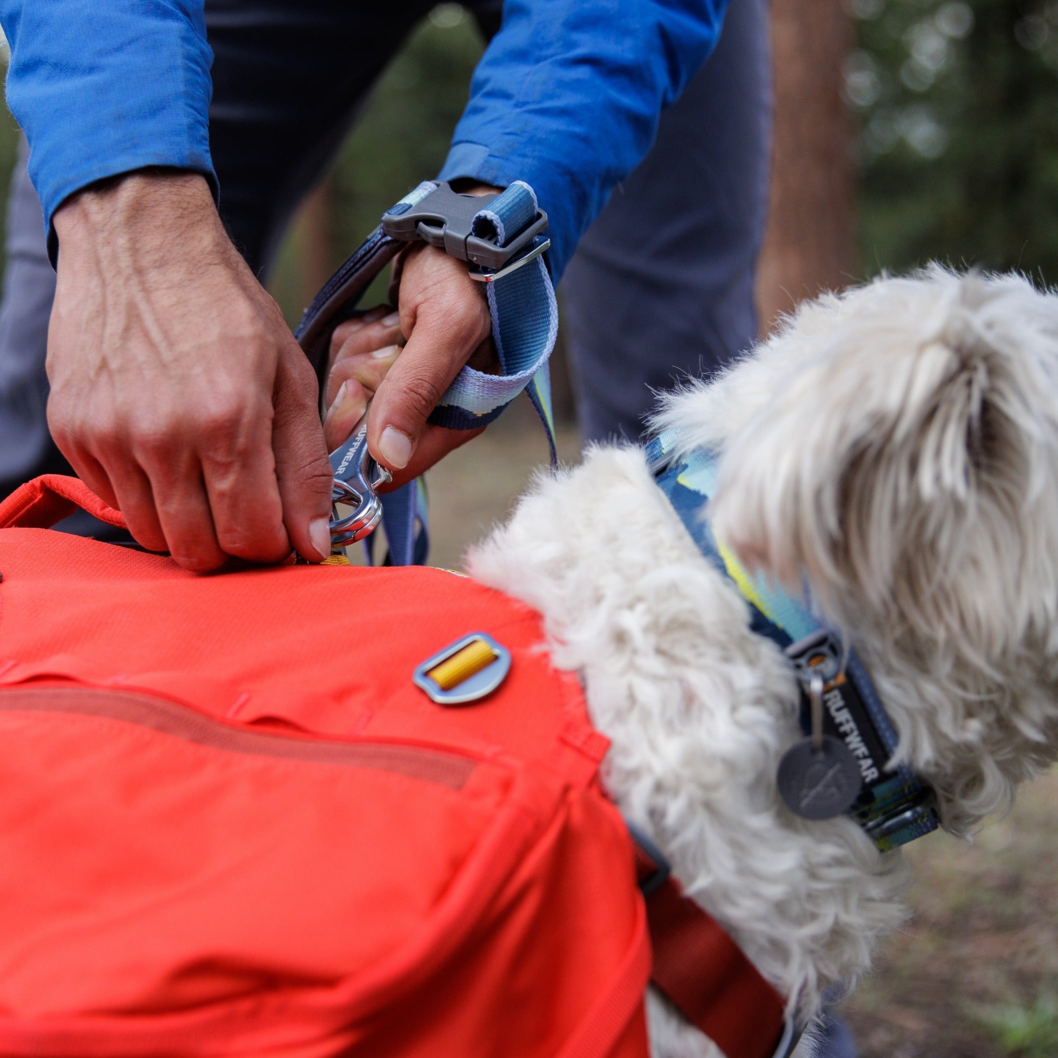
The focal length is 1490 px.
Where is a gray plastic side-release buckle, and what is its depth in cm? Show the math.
Pixel: (456, 231)
Edge pixels: (386, 214), (541, 252)
Span in pixels = sqrt((541 - 386)^2 + (252 - 214)^2) = 160 px
Physical span ≈ 6.5 cm
Distance = focal length * physical span / span in pixels = 1490 * 6.5 / 160 = 60.5 cm
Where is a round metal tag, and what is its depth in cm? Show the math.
Pixel: (819, 778)
Edge pixels: (777, 779), (861, 778)
Span in pixels = sqrt((861 - 777)^2 + (779 - 778)^2) = 84 px
Physical span ≈ 2.8 cm
Distance = focal length * physical span / span in pixels = 1490 * 2.8 / 84 = 49.7 cm
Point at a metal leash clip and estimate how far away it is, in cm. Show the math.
Pixel: (356, 490)
Edge pixels: (351, 543), (361, 426)
Span in pixels = sqrt((361 - 351)^2 + (543 - 426)^2) = 117 px
Physical span ≈ 4.6 cm
Distance = focal length * physical span / span in pixels = 1490 * 4.6 / 117 = 58.6 cm
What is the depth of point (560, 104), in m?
0.647
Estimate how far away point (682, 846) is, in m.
0.486
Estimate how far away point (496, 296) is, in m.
0.613
